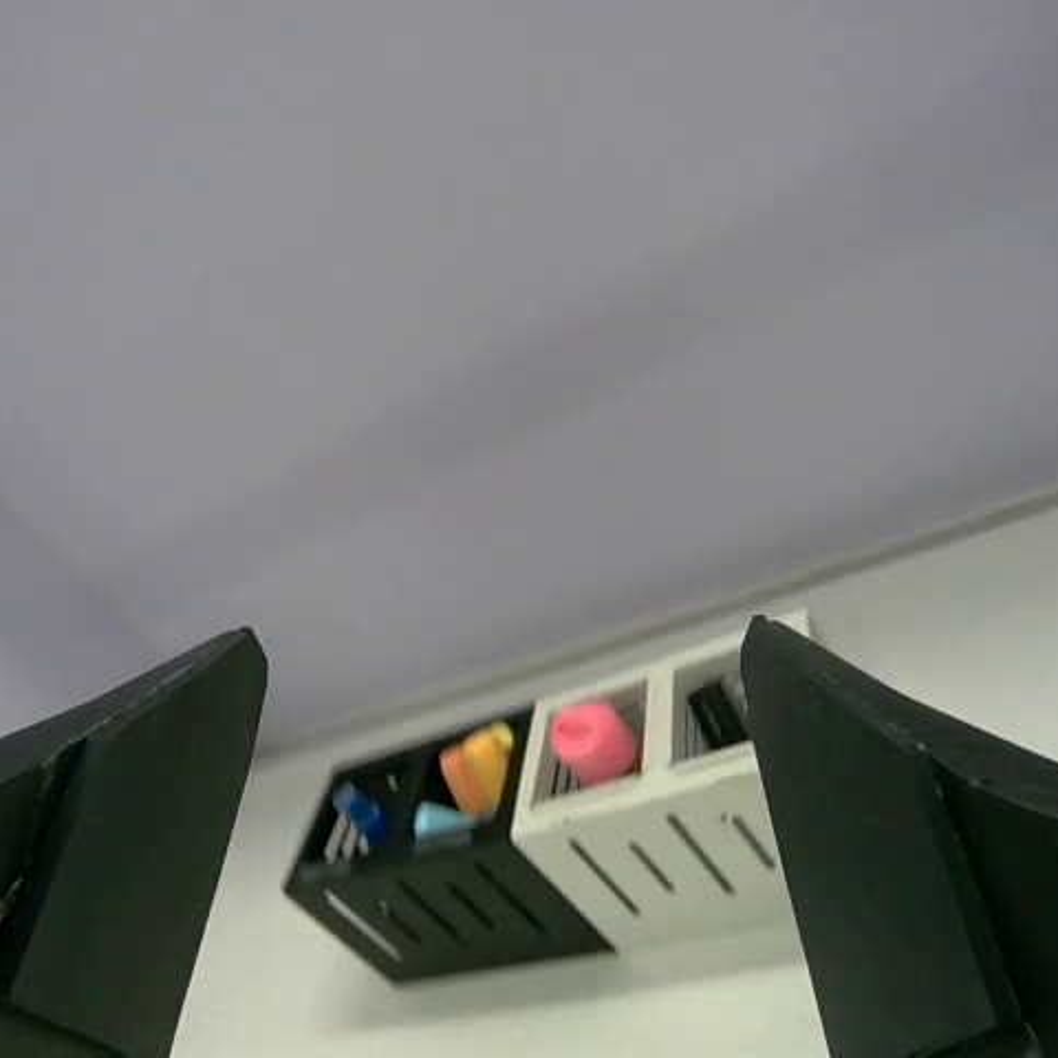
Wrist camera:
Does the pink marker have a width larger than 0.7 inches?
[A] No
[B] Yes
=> [B]
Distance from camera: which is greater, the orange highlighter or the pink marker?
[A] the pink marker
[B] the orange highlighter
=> [B]
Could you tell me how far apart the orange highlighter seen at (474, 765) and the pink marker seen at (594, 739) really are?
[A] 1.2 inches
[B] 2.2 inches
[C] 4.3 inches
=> [C]
